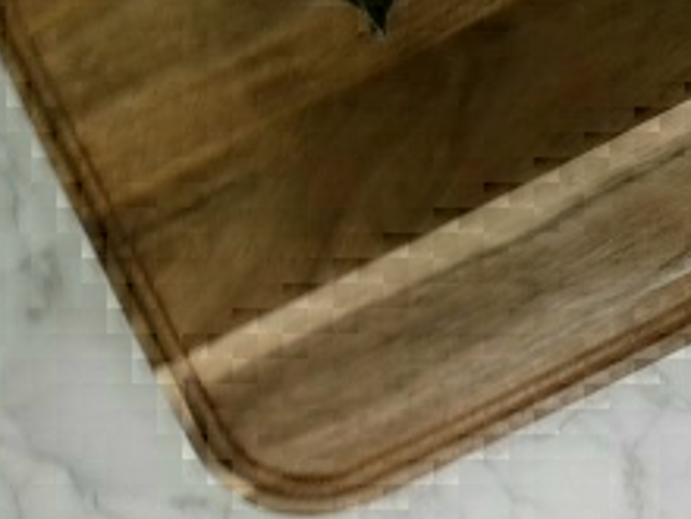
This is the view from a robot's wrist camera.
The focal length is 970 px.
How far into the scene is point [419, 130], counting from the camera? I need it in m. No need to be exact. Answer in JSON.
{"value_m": 0.41}
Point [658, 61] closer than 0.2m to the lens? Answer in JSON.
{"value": false}
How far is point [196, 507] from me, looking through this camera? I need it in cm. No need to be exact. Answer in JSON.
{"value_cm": 42}
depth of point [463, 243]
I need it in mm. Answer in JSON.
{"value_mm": 403}
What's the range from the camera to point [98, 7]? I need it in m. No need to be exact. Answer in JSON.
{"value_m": 0.44}
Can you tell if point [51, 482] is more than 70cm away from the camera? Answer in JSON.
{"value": false}
